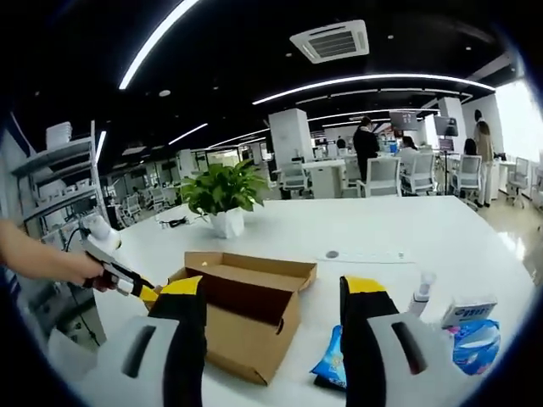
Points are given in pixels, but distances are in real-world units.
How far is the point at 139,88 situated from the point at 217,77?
143.3 centimetres

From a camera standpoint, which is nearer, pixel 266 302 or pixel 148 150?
pixel 266 302

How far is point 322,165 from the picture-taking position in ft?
10.32

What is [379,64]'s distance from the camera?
2282mm

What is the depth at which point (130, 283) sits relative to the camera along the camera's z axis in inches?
9.28

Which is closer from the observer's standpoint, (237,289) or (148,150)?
(237,289)

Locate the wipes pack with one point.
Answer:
(331,369)

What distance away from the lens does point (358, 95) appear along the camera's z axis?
14.108 ft

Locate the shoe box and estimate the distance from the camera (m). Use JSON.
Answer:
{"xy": [242, 309], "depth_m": 0.342}

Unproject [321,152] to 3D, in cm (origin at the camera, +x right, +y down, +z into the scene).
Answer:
(156.2, -151.4, 537.4)

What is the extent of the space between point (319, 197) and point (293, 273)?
10.013 feet

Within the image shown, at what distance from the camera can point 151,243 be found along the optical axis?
2.662 ft

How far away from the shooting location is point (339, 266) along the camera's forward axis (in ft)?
1.43

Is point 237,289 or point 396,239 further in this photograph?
point 396,239

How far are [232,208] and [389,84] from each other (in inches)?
208.23

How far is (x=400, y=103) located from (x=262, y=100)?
187.79 inches

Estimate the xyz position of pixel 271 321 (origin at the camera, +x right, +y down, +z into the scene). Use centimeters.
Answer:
(-0.3, 24.6, 30.0)

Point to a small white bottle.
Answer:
(422, 292)

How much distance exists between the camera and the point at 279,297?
0.29 metres

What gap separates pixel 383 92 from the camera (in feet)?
12.73
